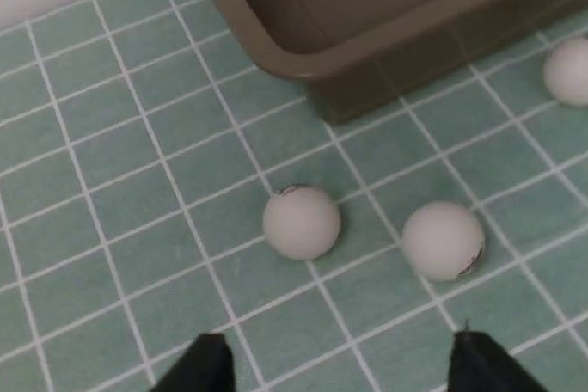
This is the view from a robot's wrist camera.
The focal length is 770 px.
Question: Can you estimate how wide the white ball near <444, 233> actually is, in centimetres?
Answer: 4.0 cm

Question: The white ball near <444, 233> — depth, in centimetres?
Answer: 38.8 cm

